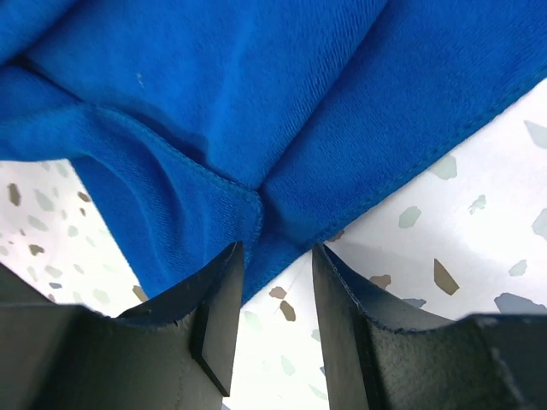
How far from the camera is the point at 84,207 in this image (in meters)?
0.226

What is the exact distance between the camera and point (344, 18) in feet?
0.362

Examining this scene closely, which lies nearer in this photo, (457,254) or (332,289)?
(332,289)

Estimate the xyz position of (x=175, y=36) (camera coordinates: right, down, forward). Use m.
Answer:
(-0.047, -0.079, 0.150)

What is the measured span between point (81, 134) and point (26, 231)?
161 mm

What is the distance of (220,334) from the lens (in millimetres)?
92

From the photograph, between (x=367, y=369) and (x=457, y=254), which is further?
(x=457, y=254)

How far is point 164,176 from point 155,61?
55 mm

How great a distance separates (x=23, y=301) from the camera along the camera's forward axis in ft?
0.986

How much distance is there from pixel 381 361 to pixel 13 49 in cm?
21.3

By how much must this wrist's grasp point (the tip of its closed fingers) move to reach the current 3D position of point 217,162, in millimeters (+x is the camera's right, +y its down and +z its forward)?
(-28, -40, 6)

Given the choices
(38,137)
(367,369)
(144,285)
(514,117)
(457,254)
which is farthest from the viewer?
(144,285)

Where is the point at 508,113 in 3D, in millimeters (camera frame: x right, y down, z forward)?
(80, -34, 116)

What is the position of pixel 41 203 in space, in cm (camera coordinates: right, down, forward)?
(-17.5, -0.5, 24.4)

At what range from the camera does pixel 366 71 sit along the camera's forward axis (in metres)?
0.126

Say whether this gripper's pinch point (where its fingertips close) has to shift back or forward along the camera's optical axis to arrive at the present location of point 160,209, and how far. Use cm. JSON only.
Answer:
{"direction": "forward", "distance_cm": 2.7}

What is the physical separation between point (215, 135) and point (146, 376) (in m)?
0.118

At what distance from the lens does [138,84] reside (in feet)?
0.547

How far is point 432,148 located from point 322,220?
5.5cm

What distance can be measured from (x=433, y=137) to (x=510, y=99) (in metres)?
0.026

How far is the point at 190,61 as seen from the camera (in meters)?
0.151

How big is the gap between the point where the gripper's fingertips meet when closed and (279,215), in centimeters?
1.9

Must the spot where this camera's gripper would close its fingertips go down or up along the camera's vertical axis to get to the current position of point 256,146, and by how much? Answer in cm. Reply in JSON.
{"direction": "up", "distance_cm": 4.5}

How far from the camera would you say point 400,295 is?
0.158m

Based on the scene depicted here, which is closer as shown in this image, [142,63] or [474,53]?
[474,53]

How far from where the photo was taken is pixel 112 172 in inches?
7.40

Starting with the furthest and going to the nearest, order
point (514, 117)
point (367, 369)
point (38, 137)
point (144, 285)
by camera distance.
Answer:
point (144, 285) > point (38, 137) > point (514, 117) > point (367, 369)
